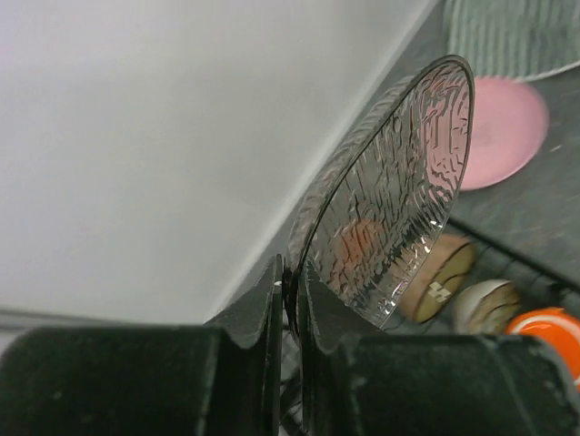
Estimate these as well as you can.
Given point (69, 245) and point (270, 154), the farther one from the lens is point (270, 154).
The range from the camera to point (291, 419) is 55.8cm.
The depth at point (543, 75) is 54.4cm.
The actual distance between point (543, 75) and point (291, 419) is close to 66.8cm.
The estimated depth of point (183, 321) from the camera is 76.0cm.
